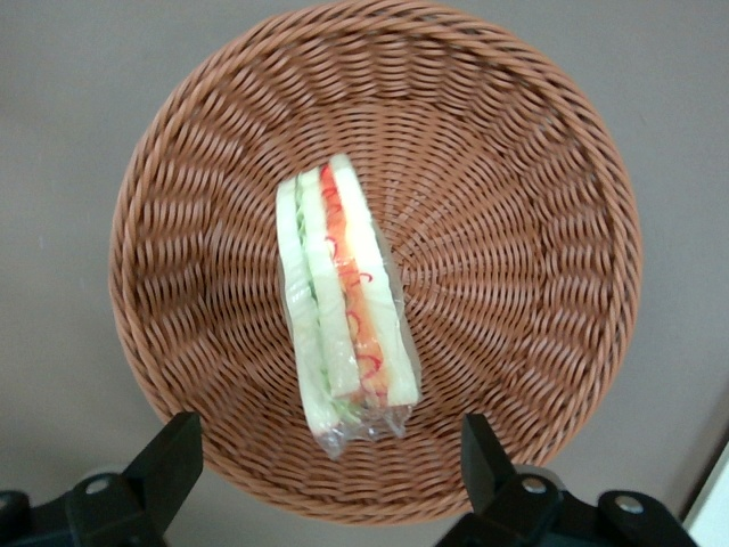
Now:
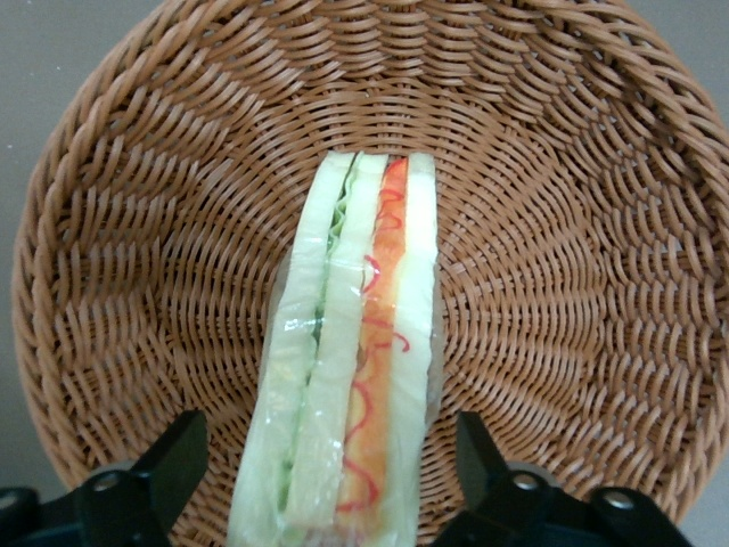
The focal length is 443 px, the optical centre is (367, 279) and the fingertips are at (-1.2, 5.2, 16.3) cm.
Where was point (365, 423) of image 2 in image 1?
[360, 330]
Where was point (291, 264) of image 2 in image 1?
[283, 264]
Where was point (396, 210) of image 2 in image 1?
[335, 199]
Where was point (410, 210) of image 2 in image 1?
[342, 195]
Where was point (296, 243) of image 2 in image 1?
[281, 250]
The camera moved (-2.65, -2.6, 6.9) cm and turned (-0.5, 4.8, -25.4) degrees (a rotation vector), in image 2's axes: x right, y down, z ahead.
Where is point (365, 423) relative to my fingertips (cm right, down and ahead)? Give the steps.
Same point in image 1: (360, 330)
Lens distortion: small
With the camera's turn undone = (360, 330) rotated by (0.5, -4.8, 25.4) degrees = (303, 310)
Shift in y = 310 - 423 = -113 px
Pixels from centre = 310 - 279 = 31 px
Depth = (focal length * move down - pixels from centre * move ahead) / shift = (443 * (-2.6) - 31 * 6.9) / (-113) = (-1151.8 - 213.9) / (-113) = -1365.7 / (-113) = 12.1 cm
Right of the camera = (x - centre x) * depth / focal length = (365 - 367) * 12.1 / 443 = -0.1 cm
Down from the camera = (y - centre y) * depth / focal length = (423 - 279) * 12.1 / 443 = 3.9 cm
From the fingertips = (right, down, depth) - fingertips = (-0.1, 3.9, 12.1) - (-1.2, 5.2, 16.3) = (1.1, -1.3, -4.2) cm
Is that point where the fingertips would close? no
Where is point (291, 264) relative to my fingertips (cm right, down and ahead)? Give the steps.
Same point in image 1: (283, 264)
Lens distortion: small
With the camera's turn undone = (283, 264) rotated by (0.5, -4.8, 25.4) degrees = (261, 216)
Shift in y = 216 - 264 = -48 px
Pixels from centre = 216 - 279 = -63 px
Depth = (focal length * move down - pixels from centre * move ahead) / shift = (443 * (-2.6) - (-63) * 6.9) / (-48) = (-1151.8 - (-434.7)) / (-48) = -717.1 / (-48) = 14.9 cm
Right of the camera = (x - centre x) * depth / focal length = (291 - 367) * 14.9 / 443 = -2.6 cm
Down from the camera = (y - centre y) * depth / focal length = (264 - 279) * 14.9 / 443 = -0.5 cm
From the fingertips = (right, down, depth) - fingertips = (-2.6, -0.5, 14.9) - (-1.2, 5.2, 16.3) = (-1.4, -5.7, -1.4) cm
Is that point where the fingertips would close? no
